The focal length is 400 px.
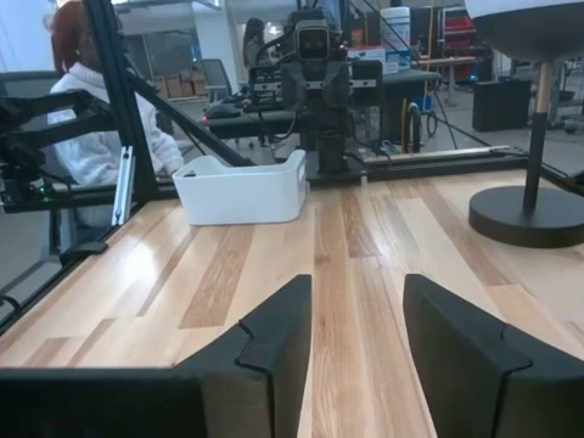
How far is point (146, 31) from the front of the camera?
14.150ft

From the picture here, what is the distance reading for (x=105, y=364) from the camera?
36.0 cm

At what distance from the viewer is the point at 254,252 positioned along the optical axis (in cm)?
52.9

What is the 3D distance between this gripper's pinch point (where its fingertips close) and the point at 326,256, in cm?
38.8

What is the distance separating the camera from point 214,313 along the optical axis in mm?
411

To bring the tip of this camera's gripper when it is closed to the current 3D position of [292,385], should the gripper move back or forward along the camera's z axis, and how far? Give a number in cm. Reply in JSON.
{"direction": "back", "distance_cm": 3.2}

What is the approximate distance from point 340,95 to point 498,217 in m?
0.267

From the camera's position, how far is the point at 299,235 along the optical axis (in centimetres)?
56.1

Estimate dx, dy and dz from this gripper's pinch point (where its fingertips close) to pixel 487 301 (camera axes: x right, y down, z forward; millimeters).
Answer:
(172, 61, 262)

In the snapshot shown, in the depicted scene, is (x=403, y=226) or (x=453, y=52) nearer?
(x=403, y=226)

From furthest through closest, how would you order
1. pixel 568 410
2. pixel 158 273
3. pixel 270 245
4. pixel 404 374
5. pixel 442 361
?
1. pixel 270 245
2. pixel 158 273
3. pixel 404 374
4. pixel 442 361
5. pixel 568 410

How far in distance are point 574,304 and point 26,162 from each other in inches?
35.16

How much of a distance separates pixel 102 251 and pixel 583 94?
5371 mm

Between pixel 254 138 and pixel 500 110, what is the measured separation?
3921 mm

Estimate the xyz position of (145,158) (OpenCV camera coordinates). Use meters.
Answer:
(-0.270, -0.112, 0.753)

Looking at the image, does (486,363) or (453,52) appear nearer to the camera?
(486,363)

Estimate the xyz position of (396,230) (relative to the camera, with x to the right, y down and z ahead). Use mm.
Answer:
(145, 16, 537)

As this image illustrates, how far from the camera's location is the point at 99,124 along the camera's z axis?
0.760 metres

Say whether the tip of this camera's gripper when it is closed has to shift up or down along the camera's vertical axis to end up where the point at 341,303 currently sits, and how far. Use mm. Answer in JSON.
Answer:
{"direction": "down", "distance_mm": 67}

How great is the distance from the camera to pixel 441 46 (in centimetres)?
439.1

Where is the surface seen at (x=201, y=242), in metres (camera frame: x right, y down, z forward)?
(-0.129, 0.034, 0.578)

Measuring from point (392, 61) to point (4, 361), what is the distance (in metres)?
1.351

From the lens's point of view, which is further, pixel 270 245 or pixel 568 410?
pixel 270 245

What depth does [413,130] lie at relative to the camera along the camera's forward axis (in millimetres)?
1631

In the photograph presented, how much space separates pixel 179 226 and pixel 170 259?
0.381 feet

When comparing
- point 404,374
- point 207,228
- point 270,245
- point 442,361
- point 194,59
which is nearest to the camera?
point 442,361

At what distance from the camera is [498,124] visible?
423.4 centimetres
